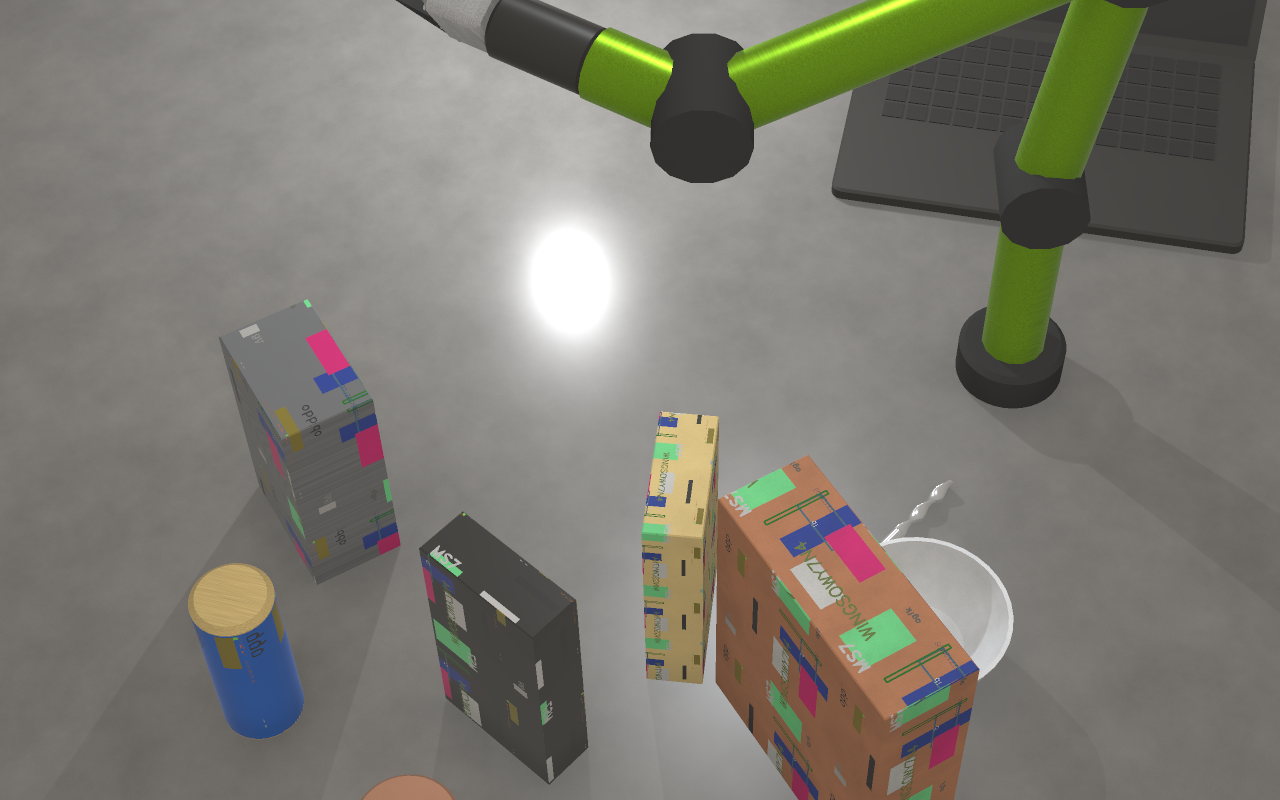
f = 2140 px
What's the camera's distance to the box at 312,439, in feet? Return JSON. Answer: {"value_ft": 4.5}
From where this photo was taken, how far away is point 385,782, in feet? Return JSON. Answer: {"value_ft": 4.0}
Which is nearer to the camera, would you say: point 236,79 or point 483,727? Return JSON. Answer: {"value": "point 483,727"}
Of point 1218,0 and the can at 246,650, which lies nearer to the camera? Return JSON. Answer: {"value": "can at 246,650"}
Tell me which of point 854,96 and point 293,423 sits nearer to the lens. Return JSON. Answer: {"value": "point 293,423"}
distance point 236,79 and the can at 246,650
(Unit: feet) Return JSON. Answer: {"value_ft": 2.1}
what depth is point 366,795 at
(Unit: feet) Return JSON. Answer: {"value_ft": 4.0}
